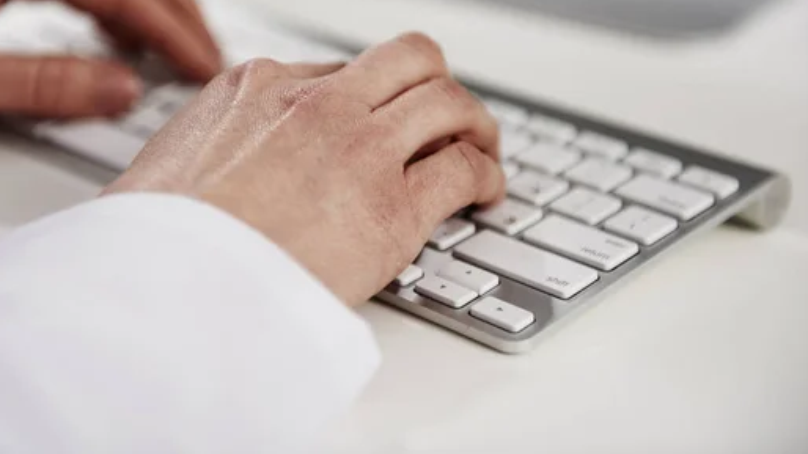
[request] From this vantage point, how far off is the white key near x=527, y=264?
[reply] ~46.5 centimetres
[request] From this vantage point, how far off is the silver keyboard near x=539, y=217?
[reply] ~49.0 centimetres
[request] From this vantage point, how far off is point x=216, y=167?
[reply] ~45.5 centimetres
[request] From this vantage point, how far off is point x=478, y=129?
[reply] ~49.8 centimetres
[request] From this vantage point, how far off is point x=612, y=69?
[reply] ~62.6 centimetres
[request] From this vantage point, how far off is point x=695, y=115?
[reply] ~58.9 centimetres
